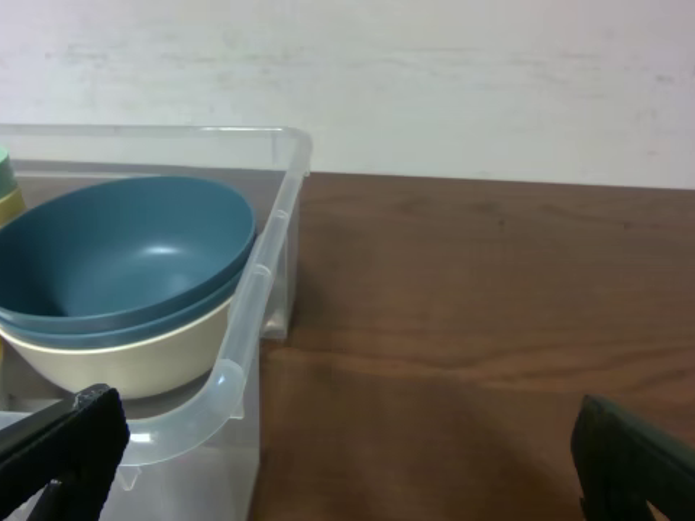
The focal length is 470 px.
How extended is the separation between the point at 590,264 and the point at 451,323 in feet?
0.538

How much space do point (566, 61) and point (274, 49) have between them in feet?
1.038

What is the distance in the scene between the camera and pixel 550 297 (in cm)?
39.5

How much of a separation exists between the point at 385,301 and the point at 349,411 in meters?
0.117

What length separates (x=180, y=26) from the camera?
1.742ft

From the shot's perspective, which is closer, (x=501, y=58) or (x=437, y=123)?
(x=501, y=58)

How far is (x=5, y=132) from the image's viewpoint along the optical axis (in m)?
0.356

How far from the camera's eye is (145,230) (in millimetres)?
361

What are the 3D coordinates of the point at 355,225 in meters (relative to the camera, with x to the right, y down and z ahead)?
(0.008, -0.038, 0.501)

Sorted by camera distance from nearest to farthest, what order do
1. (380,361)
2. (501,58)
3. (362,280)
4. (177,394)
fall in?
(177,394)
(380,361)
(362,280)
(501,58)

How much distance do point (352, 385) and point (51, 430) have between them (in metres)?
0.254

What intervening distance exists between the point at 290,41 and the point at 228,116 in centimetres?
12.3

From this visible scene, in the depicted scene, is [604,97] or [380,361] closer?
[380,361]

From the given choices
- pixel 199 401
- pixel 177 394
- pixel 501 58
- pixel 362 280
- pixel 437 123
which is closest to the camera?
pixel 199 401

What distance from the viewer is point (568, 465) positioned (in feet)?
0.875

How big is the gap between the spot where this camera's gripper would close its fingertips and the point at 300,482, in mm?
190

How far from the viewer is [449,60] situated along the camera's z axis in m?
0.506

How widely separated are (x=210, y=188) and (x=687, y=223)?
48.5cm

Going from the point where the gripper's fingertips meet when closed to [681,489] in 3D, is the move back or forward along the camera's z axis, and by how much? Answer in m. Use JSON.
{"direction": "back", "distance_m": 0.030}

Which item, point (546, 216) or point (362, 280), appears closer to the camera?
point (362, 280)

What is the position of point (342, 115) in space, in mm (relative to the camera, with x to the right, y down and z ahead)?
(-6, -173, 558)

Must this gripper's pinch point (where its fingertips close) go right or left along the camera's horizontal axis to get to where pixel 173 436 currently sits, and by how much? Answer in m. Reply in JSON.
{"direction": "left", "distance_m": 0.050}

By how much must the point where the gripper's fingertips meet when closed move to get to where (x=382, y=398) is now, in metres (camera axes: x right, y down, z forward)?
(0.025, 0.056, 0.214)

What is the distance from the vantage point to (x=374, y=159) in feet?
1.925

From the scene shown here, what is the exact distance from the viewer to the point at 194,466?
0.593 ft

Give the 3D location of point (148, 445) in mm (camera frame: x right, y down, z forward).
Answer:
(-58, 54, 135)

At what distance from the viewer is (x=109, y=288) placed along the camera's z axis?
344 millimetres
